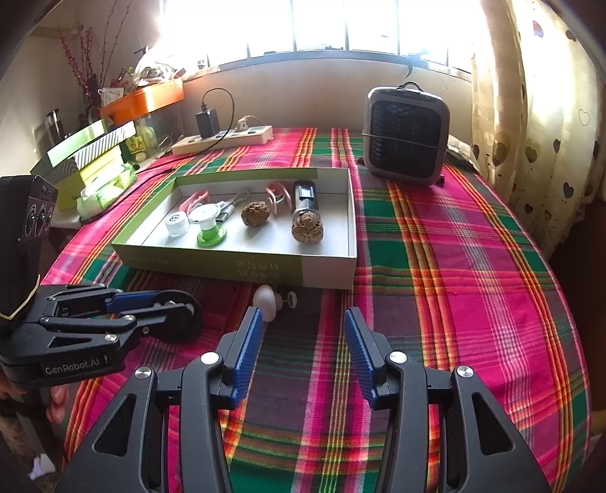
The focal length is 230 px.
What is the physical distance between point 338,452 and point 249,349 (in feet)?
0.280

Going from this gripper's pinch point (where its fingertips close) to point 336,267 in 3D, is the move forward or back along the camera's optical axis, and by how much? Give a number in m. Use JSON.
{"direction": "forward", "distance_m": 0.031}

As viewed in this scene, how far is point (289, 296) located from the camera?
17.1 centimetres

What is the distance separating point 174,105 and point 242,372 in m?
0.783

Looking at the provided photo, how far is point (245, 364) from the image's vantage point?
0.078 m

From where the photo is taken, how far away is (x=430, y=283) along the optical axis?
176 millimetres

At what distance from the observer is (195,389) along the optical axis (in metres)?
0.057

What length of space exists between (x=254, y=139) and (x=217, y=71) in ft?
1.153

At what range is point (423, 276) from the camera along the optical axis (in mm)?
182

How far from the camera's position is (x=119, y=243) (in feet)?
0.638

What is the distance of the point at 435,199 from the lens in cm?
27.0

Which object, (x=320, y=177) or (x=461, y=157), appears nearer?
(x=320, y=177)

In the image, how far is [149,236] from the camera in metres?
0.244

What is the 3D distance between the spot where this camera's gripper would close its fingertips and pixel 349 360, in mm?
45

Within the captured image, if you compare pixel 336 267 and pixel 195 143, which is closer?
pixel 336 267

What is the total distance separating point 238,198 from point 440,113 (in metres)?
0.278

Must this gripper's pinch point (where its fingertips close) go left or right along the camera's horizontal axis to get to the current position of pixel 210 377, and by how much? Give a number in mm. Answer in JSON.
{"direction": "left", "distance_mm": 32}

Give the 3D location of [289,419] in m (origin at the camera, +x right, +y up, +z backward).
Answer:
(-0.007, -0.098, -0.113)

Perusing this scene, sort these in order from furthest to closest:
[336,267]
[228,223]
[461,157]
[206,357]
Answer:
[461,157], [228,223], [336,267], [206,357]

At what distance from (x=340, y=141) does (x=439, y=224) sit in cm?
30.4

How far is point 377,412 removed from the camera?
0.366ft

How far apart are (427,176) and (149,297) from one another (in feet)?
1.112

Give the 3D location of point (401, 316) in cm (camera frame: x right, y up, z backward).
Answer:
(7.4, -4.6, -15.8)

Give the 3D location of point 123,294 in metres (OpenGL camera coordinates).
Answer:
(-0.137, -0.031, -0.139)

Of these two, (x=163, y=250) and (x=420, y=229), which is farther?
(x=420, y=229)

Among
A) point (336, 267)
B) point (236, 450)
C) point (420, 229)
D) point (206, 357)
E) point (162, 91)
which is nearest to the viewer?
point (206, 357)

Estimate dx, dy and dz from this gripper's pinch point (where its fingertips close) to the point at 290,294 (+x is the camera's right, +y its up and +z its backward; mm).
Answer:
(-9, 7, -41)
